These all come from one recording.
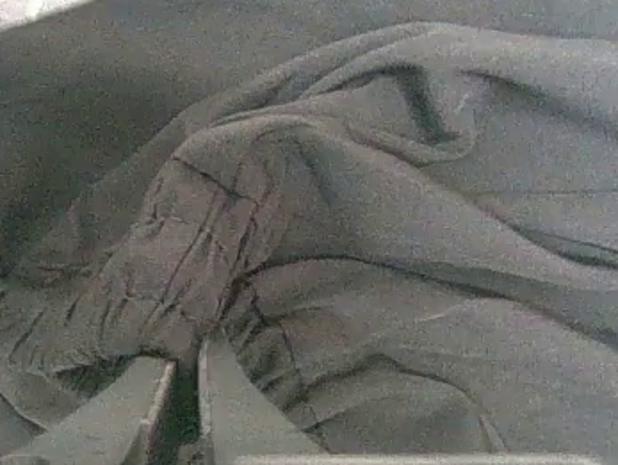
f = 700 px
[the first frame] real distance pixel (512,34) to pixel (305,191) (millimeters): 61
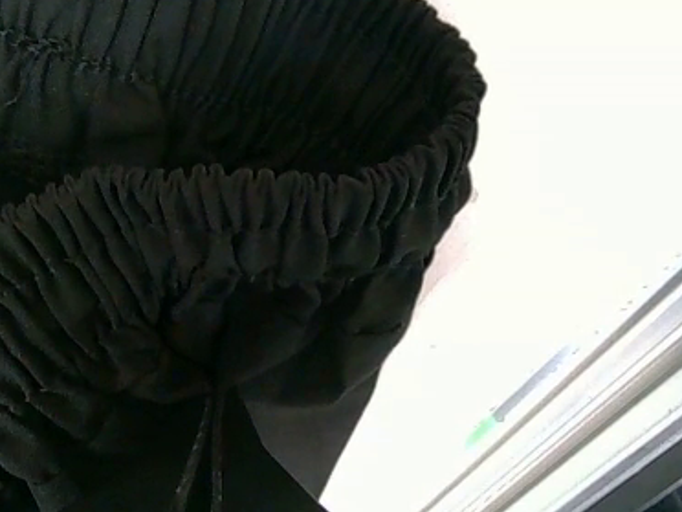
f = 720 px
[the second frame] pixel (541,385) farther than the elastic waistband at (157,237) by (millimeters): 103
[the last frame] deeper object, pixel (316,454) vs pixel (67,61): pixel (316,454)
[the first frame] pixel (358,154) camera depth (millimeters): 167
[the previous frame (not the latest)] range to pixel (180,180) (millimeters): 168
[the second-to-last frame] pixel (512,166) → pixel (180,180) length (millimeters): 80
